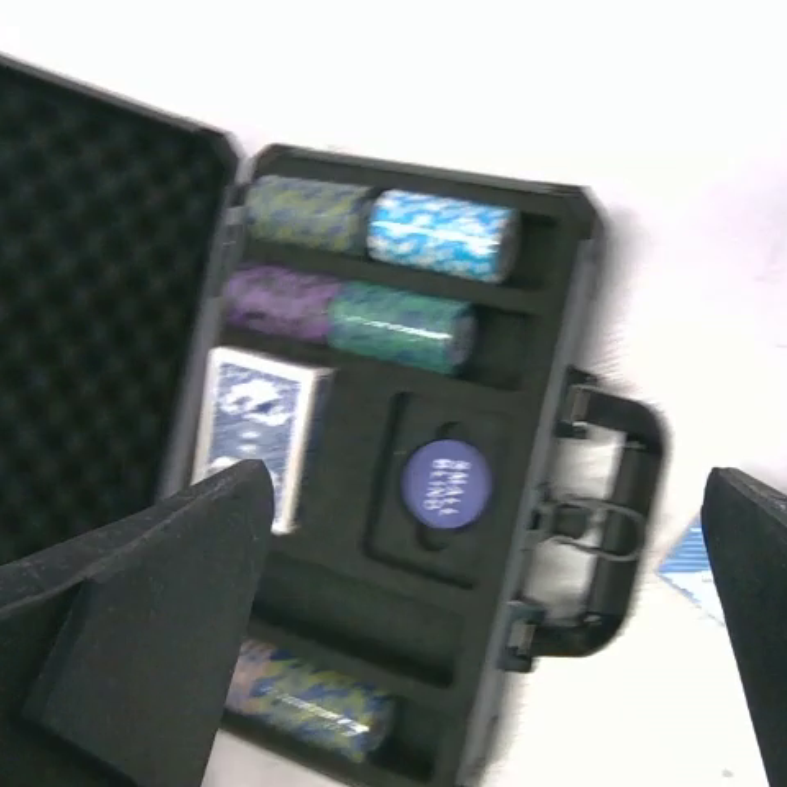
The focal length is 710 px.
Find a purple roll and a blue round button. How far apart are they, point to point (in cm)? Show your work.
Purple roll: at (276, 295), depth ≈ 38.5 cm
Blue round button: at (445, 482), depth ≈ 38.7 cm
Offset in the image plane ≈ 13.6 cm
Depth offset = 38.7 - 38.5 = 0.2 cm
Total distance = sqrt(offset in the image plane^2 + depth offset^2) = sqrt(13.6^2 + 0.2^2) = 13.6 cm
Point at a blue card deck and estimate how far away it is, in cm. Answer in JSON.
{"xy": [266, 392], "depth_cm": 39.0}
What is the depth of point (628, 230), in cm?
40.3
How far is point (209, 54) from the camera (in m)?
0.490
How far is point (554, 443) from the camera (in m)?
0.365
